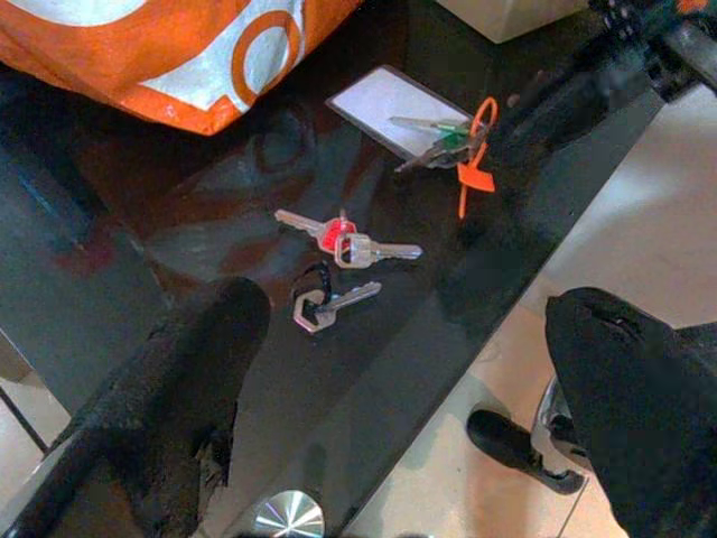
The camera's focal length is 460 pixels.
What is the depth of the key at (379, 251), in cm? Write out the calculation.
Real size ≈ 4.7 cm
Edges: (335, 251), (421, 251)
Size in pixels = 421 - 335 = 86 px
Distance = focal length * real size / size in pixels = 460 * 4.7 / 86 = 25.1 cm
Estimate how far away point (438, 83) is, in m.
0.32
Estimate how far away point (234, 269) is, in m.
0.25
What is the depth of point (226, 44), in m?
0.25
